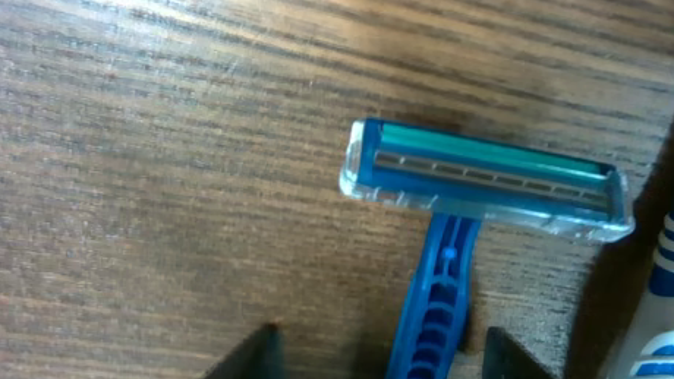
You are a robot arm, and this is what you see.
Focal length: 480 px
(1) Estimate how far from the lens the spot at pixel (349, 325) is.
Solution: About 99 mm
(2) Determine whether the spot at pixel (12, 66) is positioned at a distance of less than 200 mm from the camera.
Solution: Yes
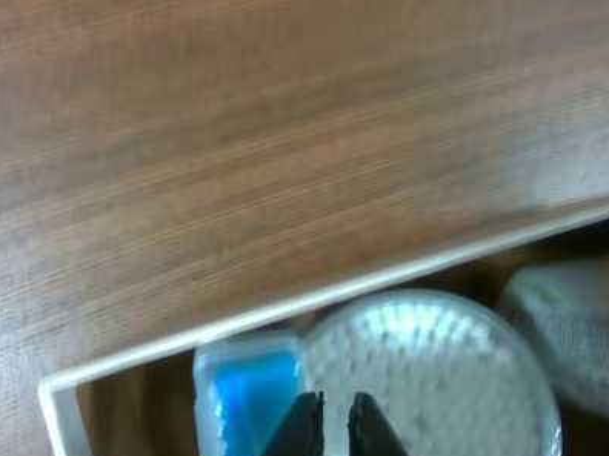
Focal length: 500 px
(3) Estimate how far from the lens the spot at pixel (33, 180) is.
Solution: About 202 mm
(4) Determine whether the spot at pixel (497, 194) is positioned at a distance of less than 350 mm from the camera.
Solution: Yes
